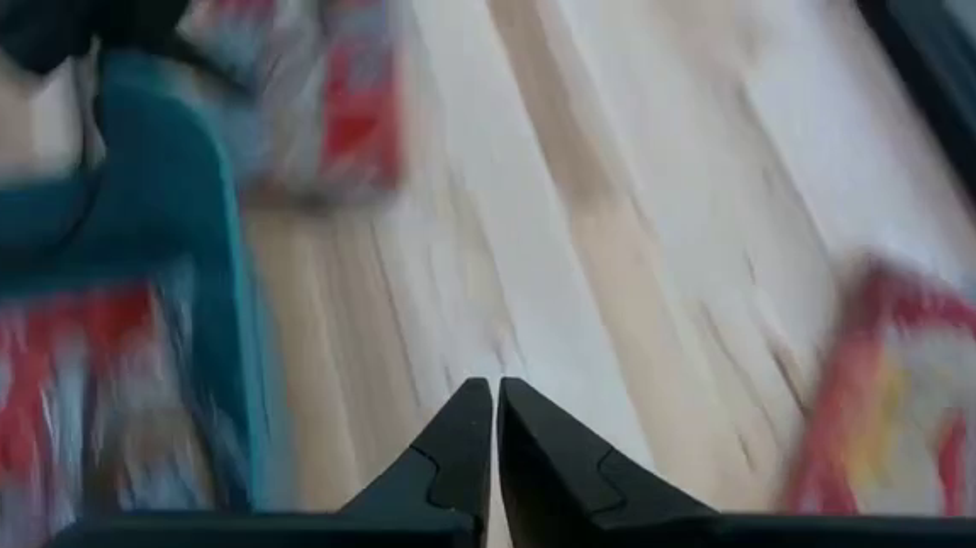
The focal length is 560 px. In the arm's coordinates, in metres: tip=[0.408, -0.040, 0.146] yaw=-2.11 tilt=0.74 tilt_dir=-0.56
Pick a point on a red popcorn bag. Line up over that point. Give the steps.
Red popcorn bag: pixel (890, 443)
Going straight down, the gripper lands at: (459, 474)
Offset right in the image ≈ 0.195 m
Offset up in the image ≈ 0.013 m
Image right, in the arm's axes = (cos(yaw), sin(yaw)) = (cos(-2.11), sin(-2.11)) = (-0.513, -0.858)
Image up, in the arm's axes = (-sin(yaw), cos(yaw)) = (0.858, -0.513)
Move = offset right × image right + offset up × image up = 0.195 × (-0.513, -0.858) + 0.013 × (0.858, -0.513) = (-0.089, -0.174) m
New position = tip + move = (0.408, -0.040) + (-0.089, -0.174) = (0.319, -0.214) m
Length of the move = √((-0.089)² + (-0.174)²) = 0.195 m
Lined up already (within 0.02 m)? 0.195 ≥ 0.02, so no
